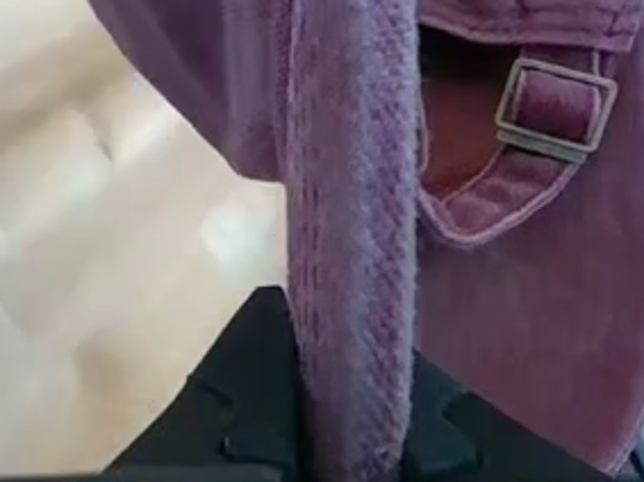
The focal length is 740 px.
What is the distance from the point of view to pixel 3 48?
11.10 inches

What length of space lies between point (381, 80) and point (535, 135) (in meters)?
0.102

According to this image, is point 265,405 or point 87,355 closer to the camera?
point 265,405

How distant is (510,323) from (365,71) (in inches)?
4.39

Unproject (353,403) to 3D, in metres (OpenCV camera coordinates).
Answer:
(0.003, 0.016, 0.073)

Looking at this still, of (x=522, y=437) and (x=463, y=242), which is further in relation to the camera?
(x=463, y=242)

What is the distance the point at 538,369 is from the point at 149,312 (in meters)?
0.169

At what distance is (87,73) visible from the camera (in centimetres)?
32.0

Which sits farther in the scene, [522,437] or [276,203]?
[276,203]

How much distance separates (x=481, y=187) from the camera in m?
0.163

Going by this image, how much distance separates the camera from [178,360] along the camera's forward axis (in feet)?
0.982

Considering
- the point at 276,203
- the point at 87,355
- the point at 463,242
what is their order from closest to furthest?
the point at 463,242 → the point at 87,355 → the point at 276,203

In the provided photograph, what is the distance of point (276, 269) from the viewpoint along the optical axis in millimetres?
387

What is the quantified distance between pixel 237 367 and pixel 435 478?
2.6cm

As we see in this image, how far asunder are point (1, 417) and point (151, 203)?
0.125m

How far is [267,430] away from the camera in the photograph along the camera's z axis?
66 millimetres

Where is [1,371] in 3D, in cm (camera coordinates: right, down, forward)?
(-10.3, 4.2, 22.9)

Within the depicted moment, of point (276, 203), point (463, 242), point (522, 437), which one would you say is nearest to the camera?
point (522, 437)

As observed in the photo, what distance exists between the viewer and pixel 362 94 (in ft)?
0.241

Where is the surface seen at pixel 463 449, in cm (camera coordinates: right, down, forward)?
(1.2, 1.8, 6.6)

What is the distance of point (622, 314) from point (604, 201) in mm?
27

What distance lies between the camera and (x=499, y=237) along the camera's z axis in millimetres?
169

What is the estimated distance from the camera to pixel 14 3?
0.973ft
